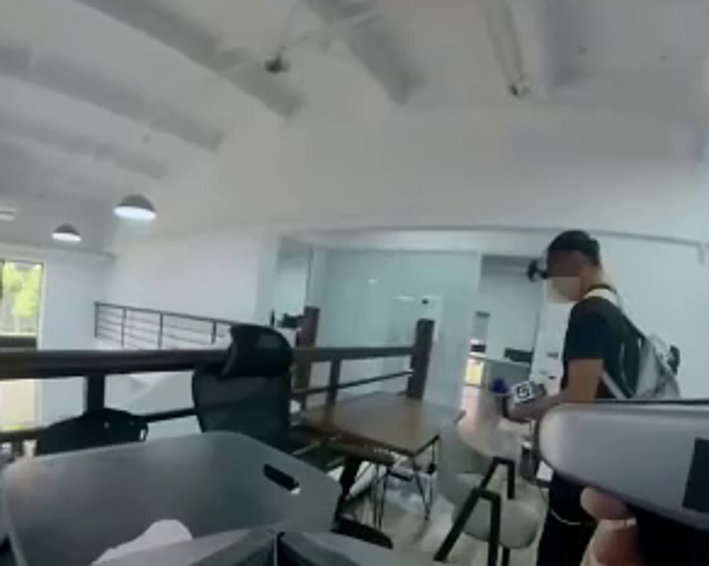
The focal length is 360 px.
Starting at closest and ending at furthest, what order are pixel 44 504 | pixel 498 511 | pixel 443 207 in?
1. pixel 44 504
2. pixel 498 511
3. pixel 443 207

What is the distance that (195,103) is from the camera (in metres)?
4.027

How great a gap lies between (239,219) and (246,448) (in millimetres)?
4540

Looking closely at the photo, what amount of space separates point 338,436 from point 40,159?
18.478ft

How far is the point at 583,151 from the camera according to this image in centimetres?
318.0

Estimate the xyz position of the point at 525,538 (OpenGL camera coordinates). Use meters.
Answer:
(0.735, -0.972, -1.228)

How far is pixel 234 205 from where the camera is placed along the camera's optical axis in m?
4.773

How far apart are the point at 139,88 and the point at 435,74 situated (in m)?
3.191

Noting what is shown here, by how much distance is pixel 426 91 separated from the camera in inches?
147.81

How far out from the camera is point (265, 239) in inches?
189.57

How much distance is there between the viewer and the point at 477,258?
5.091 meters

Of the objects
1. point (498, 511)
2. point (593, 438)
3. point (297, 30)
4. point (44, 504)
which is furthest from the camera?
point (297, 30)

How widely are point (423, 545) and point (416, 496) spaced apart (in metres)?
0.397

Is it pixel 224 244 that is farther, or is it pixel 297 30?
pixel 224 244

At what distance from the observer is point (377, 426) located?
5.224 feet

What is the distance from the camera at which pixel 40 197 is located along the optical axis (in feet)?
15.204

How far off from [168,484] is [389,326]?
4961mm

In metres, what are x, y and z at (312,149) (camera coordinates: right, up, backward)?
(-0.473, 1.625, -4.400)

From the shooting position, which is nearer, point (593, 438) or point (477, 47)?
point (593, 438)

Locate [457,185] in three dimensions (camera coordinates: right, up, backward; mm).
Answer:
(1012, 952, -3653)

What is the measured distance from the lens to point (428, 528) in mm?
1979

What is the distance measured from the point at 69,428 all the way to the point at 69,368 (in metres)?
0.179

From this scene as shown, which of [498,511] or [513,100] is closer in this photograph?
[498,511]
